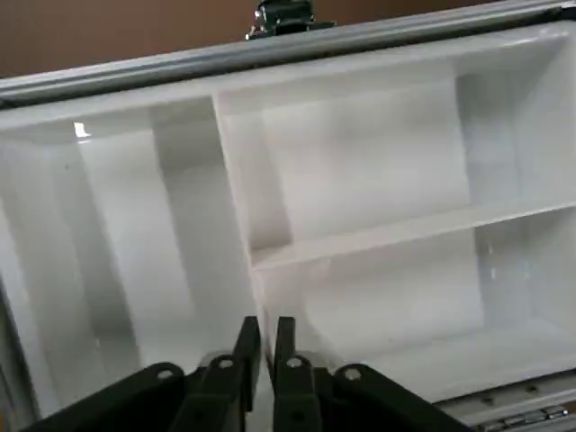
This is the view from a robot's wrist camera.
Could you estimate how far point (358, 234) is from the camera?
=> 6.5 inches
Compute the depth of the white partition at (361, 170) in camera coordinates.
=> 6.5 inches
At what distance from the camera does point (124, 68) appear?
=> 4.5 inches
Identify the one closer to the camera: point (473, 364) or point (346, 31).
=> point (346, 31)
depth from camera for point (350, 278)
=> 6.8 inches
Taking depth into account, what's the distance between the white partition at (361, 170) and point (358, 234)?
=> 1.2 inches
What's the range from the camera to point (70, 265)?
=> 6.1 inches
